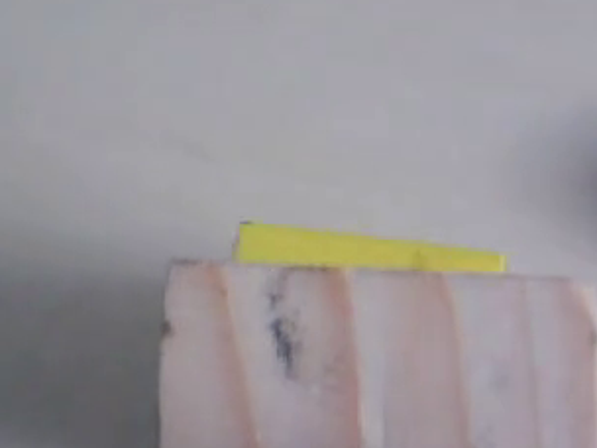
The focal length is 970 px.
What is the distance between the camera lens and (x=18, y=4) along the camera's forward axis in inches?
15.36

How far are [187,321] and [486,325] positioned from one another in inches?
1.27

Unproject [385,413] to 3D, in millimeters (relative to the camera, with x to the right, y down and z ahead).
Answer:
(9, 20, 102)

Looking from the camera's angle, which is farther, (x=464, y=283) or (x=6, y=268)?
(x=6, y=268)

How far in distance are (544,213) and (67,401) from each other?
187 mm

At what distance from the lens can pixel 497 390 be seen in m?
0.102

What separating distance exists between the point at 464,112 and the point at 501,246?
53mm

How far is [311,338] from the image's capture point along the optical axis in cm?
10.4

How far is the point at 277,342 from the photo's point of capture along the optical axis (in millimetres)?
104

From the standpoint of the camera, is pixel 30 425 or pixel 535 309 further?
pixel 30 425

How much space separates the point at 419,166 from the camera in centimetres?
36.2

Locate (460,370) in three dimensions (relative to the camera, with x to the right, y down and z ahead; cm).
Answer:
(1.7, 1.6, 10.2)

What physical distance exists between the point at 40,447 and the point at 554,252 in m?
0.199

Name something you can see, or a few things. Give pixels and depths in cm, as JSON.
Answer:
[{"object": "yellow cube", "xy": [366, 252], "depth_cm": 21.1}]

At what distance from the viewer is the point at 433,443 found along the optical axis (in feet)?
0.333

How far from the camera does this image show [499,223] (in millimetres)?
354

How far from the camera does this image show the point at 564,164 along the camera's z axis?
0.357m
